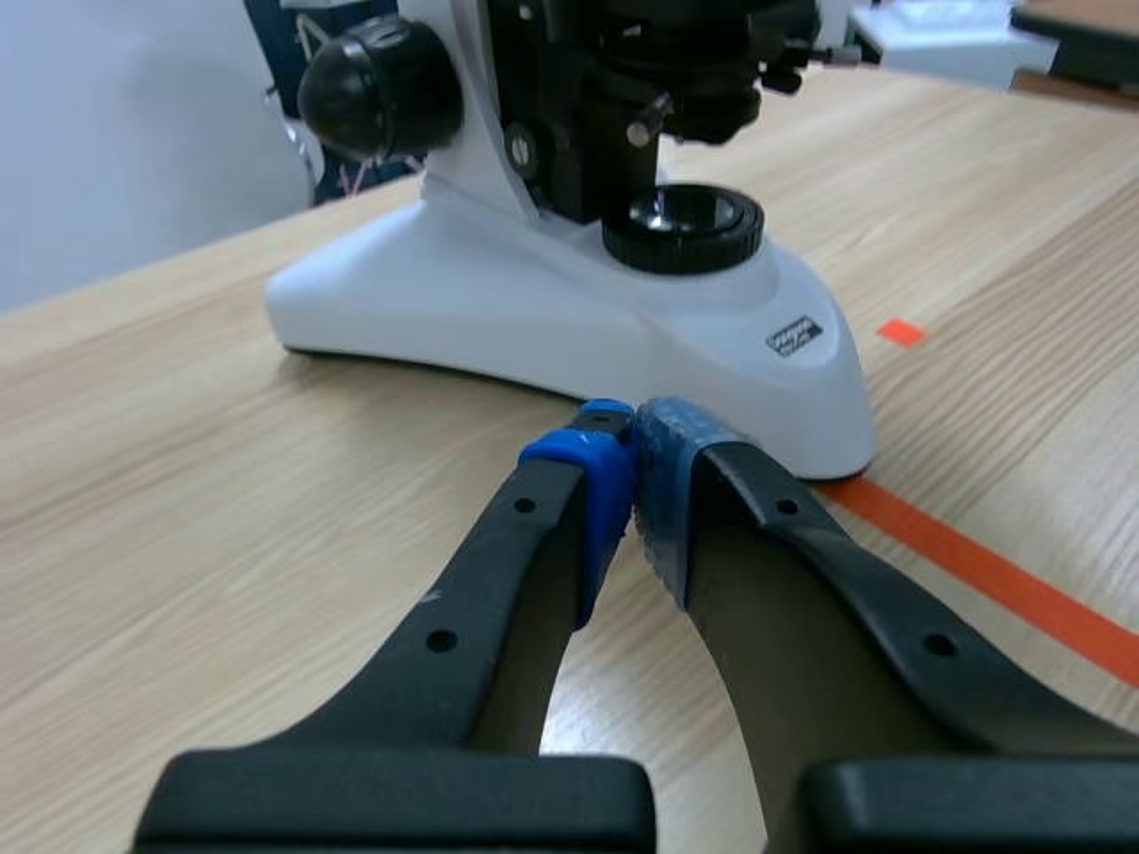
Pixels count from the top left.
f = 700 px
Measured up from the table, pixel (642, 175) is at 9.3 centimeters.
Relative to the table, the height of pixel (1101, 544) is 0.0 centimeters.
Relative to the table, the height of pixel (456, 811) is 16.1 centimeters.
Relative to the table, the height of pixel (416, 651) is 14.6 centimeters.
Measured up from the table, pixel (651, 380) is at 3.9 centimeters.
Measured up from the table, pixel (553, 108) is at 12.3 centimeters.
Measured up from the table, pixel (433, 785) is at 16.1 centimeters.
